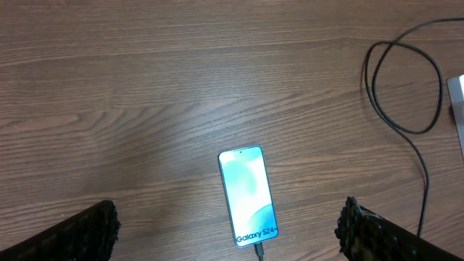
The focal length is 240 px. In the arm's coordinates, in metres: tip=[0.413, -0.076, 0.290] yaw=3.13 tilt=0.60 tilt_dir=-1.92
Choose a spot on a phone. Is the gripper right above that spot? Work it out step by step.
Phone: at (251, 213)
Spot straight below the gripper: (191, 169)
Offset right in the picture ~ 0.100 m
Offset up in the picture ~ -0.072 m
Picture right, in the arm's axes = (cos(yaw), sin(yaw)) = (cos(3.13), sin(3.13)) = (-1.000, 0.012)
Picture up, in the arm's axes = (-sin(yaw), cos(yaw)) = (-0.012, -1.000)
Move = offset right * picture right + offset up * picture up = 0.100 * (-1.000, 0.012) + (-0.072) * (-0.012, -1.000) = (-0.099, 0.073) m
Goal = tip + move = (0.413, -0.076) + (-0.099, 0.073) = (0.314, -0.003) m
Length of the move = sqrt((-0.099)**2 + 0.073**2) = 0.123 m
Lined up (within 0.02 m)? 0.123 >= 0.02, so no
